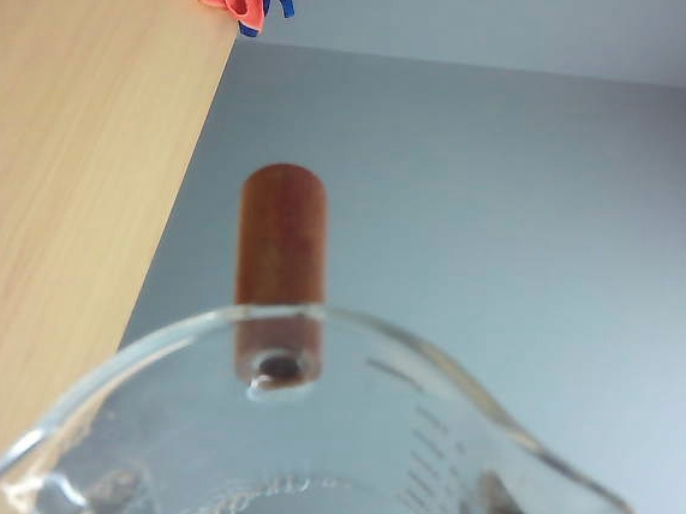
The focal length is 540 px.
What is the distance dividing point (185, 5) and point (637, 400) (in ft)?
5.06

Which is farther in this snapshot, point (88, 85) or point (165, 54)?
point (165, 54)

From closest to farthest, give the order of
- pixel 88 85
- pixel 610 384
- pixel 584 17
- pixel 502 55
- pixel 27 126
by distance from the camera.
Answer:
1. pixel 27 126
2. pixel 88 85
3. pixel 610 384
4. pixel 584 17
5. pixel 502 55

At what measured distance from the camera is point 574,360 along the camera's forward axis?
1627mm

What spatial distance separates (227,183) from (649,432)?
5.273 feet

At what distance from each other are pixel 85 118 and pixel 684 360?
1717 mm

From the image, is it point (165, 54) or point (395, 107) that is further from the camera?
point (395, 107)

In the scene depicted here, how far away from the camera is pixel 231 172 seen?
82.71 inches

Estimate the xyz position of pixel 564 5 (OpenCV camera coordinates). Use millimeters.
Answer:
(800, -910, 1978)

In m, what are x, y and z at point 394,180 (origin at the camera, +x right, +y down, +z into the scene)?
(0.192, -0.284, 2.028)

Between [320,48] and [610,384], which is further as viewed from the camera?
[320,48]

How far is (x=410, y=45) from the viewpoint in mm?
2290

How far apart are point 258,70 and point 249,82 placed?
8.1 cm

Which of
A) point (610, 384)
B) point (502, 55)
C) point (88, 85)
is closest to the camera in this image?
point (88, 85)

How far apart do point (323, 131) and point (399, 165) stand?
1.133ft

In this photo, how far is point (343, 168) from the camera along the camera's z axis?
2.08m

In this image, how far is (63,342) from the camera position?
495mm

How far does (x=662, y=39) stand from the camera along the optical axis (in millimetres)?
2007

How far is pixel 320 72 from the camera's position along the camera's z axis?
7.714ft

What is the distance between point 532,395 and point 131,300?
4.289 feet

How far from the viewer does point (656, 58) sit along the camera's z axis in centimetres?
208.6

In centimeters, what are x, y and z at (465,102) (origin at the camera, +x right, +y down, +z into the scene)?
(49.5, -62.3, 220.3)

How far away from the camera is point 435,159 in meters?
2.07
